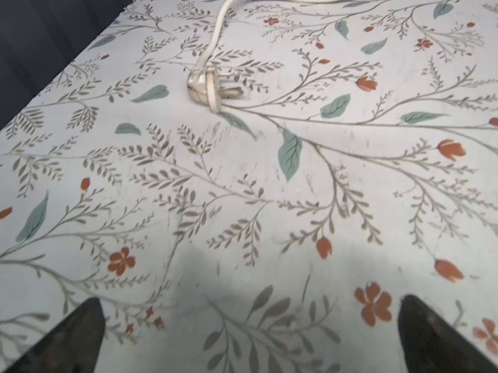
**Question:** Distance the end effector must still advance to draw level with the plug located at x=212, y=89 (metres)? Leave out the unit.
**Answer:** 0.137

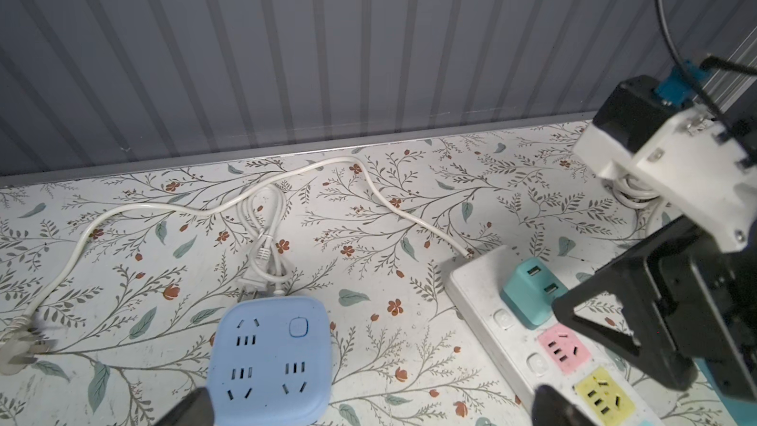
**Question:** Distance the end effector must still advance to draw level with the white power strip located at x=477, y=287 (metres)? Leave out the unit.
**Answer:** 0.187

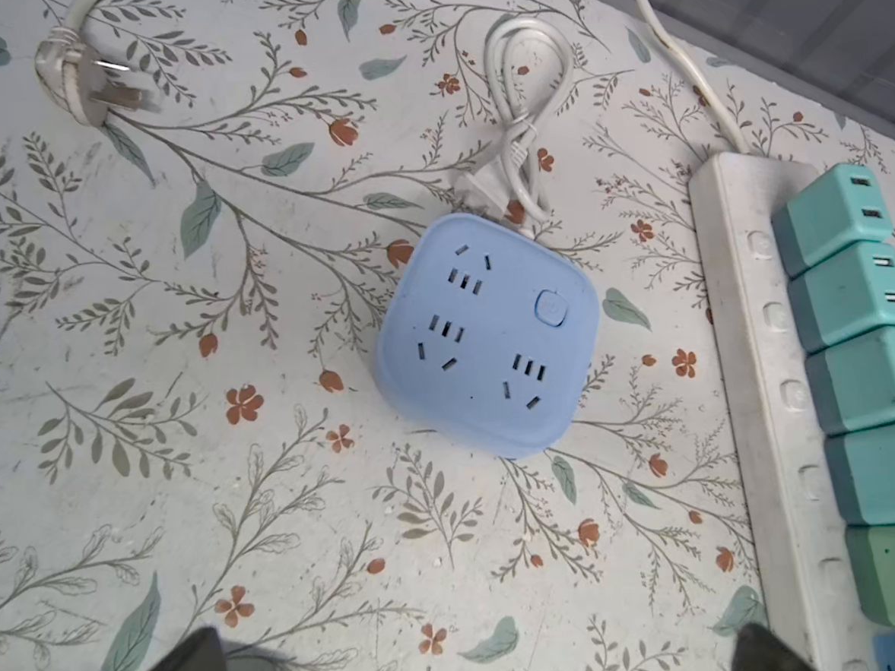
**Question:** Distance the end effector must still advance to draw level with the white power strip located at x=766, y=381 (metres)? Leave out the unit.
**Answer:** 0.177

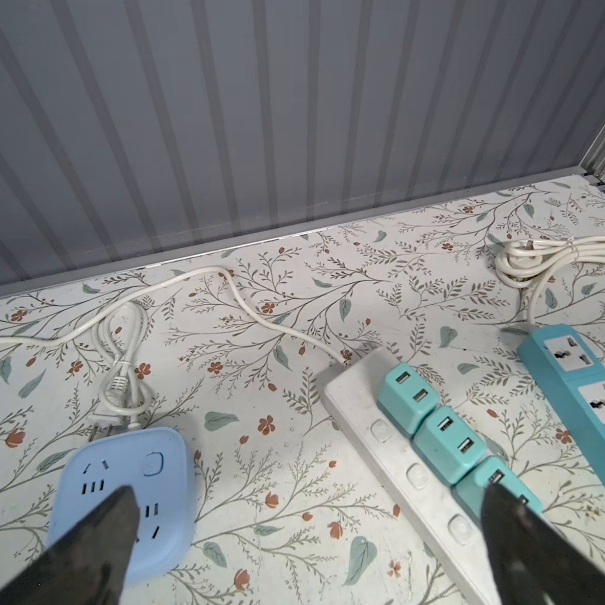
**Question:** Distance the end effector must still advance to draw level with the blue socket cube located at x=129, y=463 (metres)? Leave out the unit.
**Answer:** 0.135

